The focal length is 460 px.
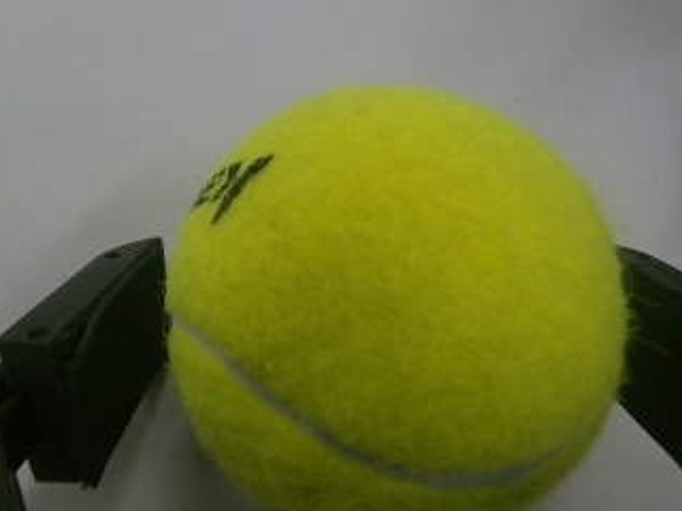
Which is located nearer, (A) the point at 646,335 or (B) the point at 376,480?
(B) the point at 376,480

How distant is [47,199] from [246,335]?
0.08m

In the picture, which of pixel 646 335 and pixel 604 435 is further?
pixel 604 435

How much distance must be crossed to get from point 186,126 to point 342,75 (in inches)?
1.82

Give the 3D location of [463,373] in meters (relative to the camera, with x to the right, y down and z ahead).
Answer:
(0.011, 0.011, 0.042)

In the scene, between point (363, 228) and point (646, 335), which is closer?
point (363, 228)

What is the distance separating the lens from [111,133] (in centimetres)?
10.9

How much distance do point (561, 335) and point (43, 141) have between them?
11.4 centimetres

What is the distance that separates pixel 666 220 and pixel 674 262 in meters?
0.01

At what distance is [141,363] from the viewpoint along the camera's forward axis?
0.08 m

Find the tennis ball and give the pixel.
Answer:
(393,309)

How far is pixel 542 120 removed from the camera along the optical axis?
0.14 m

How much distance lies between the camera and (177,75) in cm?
11.8

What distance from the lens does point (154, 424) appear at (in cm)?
9.2

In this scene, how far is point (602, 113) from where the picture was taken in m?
0.15

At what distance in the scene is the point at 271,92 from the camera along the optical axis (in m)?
0.12

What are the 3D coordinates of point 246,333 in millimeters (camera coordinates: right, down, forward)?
(-10, 8, 47)

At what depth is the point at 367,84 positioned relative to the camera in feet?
0.43
